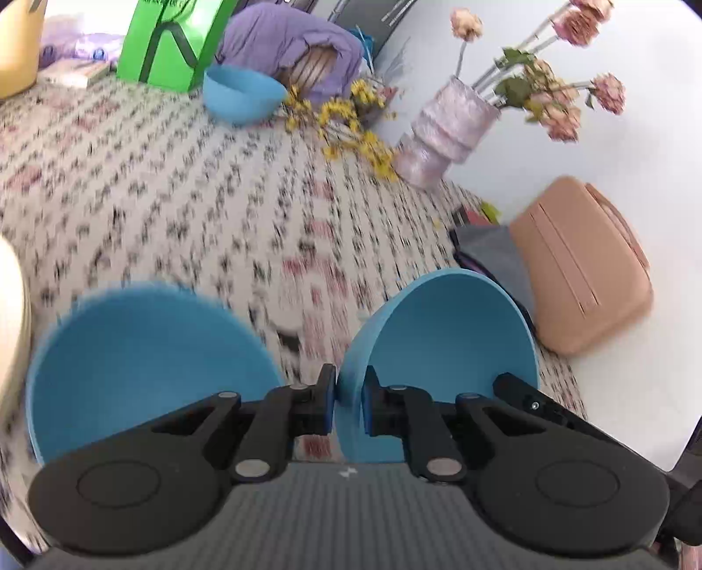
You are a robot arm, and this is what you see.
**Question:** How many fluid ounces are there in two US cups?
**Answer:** Two US cups hold 16 US fluid ounces.

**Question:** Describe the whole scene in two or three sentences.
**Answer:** A black robotic gripper holds a blue bowl tilted on its side above a table with a patterned cloth, with more blue bowls resting on the table. Towards the back are a pinkish vase of dried-looking flowers, some yellow flowers, a green bag or box and a purple cloth. A tan case with a handle leans near the white wall on the right.

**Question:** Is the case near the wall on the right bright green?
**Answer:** No, it's tan.

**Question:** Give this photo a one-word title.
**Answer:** Bowls

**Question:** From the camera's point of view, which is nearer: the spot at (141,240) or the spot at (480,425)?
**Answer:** The spot at (480,425)

